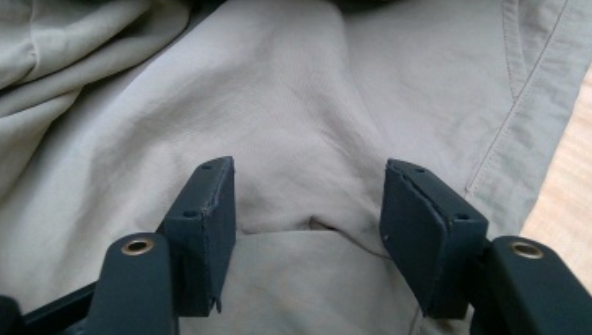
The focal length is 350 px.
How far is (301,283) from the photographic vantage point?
0.315 feet

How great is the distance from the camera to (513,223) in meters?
0.114

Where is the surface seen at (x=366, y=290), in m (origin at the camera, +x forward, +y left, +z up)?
(0.096, -0.019, -0.033)

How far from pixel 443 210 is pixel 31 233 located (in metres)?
0.110

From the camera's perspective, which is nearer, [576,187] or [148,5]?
[576,187]

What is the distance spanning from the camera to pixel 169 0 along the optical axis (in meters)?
0.164

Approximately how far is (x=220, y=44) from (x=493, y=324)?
0.411ft

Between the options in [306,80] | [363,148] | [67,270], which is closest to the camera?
[67,270]

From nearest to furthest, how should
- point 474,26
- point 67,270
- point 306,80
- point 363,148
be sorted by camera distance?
point 67,270
point 363,148
point 306,80
point 474,26

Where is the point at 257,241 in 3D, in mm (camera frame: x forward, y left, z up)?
(102, 11, -21)

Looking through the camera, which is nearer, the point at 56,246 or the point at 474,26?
the point at 56,246

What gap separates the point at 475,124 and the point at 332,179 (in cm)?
5.6

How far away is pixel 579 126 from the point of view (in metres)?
0.140

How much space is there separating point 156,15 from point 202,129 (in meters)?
0.071

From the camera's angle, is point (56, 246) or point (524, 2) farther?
point (524, 2)

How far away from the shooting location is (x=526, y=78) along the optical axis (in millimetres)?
151

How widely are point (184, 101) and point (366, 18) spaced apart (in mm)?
101

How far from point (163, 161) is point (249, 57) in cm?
5.5

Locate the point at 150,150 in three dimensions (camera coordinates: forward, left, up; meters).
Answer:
(0.120, 0.050, 0.006)

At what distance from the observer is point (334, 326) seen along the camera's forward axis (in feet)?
0.349

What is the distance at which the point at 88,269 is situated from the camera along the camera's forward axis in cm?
9.7

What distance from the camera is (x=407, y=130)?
13.0 cm

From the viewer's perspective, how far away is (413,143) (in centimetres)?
12.5
